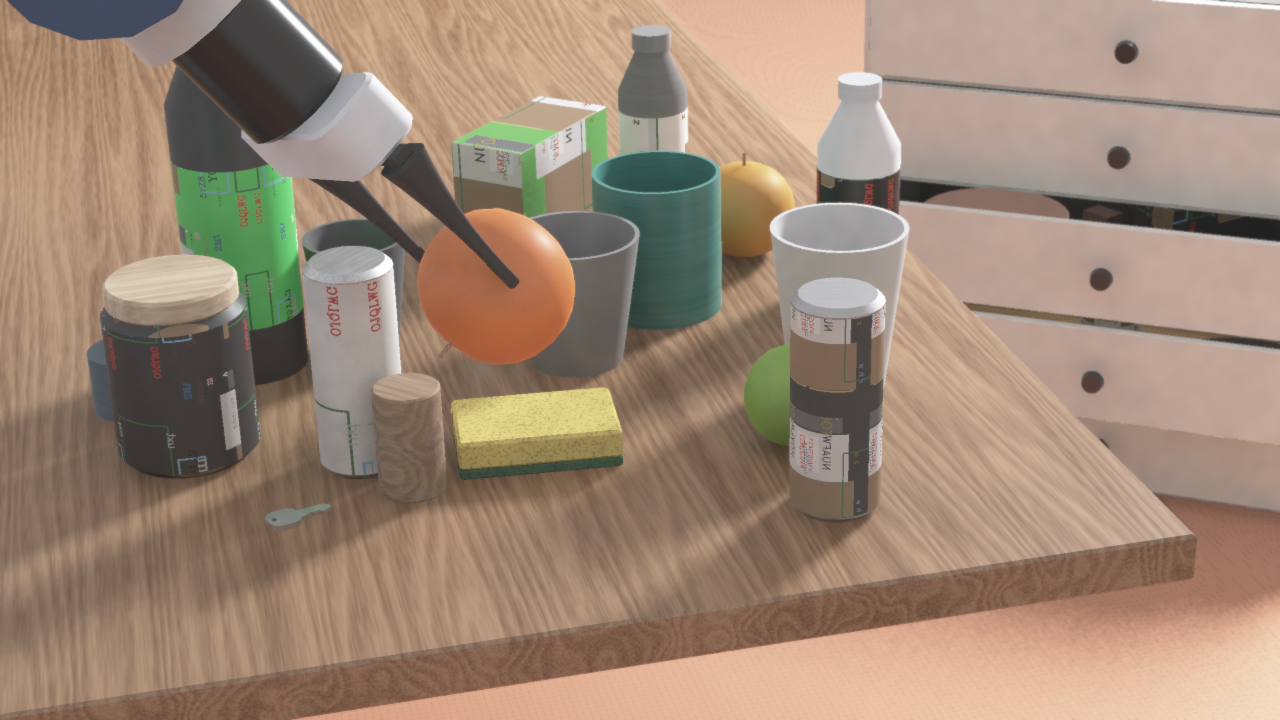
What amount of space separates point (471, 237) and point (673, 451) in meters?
0.305

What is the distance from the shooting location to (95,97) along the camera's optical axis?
2.024 meters

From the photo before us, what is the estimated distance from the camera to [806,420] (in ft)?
4.002

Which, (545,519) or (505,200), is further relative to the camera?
(505,200)

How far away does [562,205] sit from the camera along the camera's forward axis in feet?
5.514

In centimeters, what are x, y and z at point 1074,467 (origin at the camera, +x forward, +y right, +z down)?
(129.8, 26.1, 6.5)

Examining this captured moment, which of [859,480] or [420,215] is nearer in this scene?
[859,480]

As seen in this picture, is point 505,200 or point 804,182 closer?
point 505,200

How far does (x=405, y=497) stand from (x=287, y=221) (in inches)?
9.35

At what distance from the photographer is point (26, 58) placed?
84.57 inches

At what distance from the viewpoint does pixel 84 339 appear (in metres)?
1.509

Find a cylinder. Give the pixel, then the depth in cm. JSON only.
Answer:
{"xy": [409, 437], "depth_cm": 125.8}

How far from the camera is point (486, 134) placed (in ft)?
5.429

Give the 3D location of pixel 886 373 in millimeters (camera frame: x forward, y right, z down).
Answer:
(1426, 163, 9)

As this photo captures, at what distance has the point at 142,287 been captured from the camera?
128.7cm

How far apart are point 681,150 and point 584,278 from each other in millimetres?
299

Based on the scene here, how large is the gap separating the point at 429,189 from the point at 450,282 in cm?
7.2

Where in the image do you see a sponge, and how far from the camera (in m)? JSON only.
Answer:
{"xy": [536, 433], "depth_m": 1.303}

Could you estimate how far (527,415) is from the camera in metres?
1.326
